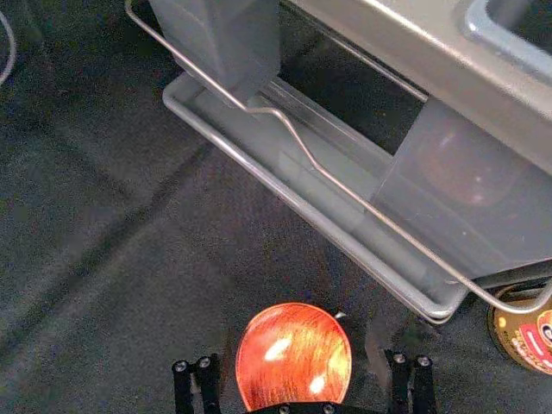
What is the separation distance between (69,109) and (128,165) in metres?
0.072

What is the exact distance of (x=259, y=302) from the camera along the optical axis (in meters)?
0.211

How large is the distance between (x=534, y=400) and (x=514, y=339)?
0.046 metres

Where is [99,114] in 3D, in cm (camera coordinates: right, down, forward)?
(-13.5, -7.2, 25.8)

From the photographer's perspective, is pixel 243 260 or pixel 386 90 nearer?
pixel 243 260

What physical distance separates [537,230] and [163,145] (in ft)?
0.734

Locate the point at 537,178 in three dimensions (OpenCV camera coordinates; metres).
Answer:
(0.067, -0.007, 0.086)

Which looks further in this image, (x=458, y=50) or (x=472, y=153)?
(x=472, y=153)

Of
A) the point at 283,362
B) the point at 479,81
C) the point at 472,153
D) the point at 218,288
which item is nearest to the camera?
the point at 479,81

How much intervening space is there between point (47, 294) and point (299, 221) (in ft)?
0.552

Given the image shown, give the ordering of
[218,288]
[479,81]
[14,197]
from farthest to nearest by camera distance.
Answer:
[14,197] > [218,288] > [479,81]

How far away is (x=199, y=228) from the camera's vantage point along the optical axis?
0.744 ft

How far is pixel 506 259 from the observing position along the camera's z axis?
12.0 centimetres

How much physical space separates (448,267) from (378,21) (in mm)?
100

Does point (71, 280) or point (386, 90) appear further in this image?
point (386, 90)

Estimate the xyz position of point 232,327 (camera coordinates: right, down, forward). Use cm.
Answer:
(-2.6, 7.3, 20.6)

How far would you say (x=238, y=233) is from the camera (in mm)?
225

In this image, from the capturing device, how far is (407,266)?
201 millimetres

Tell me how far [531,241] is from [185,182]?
0.197 metres

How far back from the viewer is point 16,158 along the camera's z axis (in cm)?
24.7

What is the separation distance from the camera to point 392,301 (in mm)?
208

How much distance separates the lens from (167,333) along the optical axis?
0.206 meters

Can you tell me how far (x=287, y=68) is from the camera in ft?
0.884
